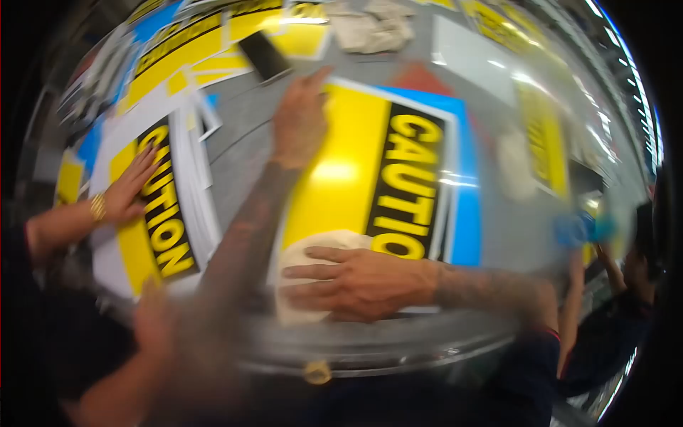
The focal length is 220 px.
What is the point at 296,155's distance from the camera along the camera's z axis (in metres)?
0.280

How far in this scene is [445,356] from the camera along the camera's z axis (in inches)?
11.53

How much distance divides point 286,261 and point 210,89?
352mm

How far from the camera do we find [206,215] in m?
0.315

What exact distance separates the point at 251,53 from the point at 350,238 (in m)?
0.687

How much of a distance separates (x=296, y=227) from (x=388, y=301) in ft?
0.541

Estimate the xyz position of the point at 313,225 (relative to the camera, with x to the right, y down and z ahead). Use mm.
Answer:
(-31, 15, 315)

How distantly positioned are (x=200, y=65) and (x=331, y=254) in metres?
0.472

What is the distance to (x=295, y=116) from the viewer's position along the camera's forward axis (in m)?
0.271

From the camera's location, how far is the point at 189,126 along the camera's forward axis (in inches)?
12.40

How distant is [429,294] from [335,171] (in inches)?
8.50

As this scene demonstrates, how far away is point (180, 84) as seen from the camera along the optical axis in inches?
12.21

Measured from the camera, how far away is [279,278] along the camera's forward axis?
1.003 feet

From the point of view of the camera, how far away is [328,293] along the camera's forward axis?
0.275m

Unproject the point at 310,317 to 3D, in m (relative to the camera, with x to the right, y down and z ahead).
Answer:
(-0.035, 0.145, 0.285)

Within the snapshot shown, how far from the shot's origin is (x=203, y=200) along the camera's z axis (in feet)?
1.038

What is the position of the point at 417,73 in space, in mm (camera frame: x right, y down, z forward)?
(157, -271, 334)
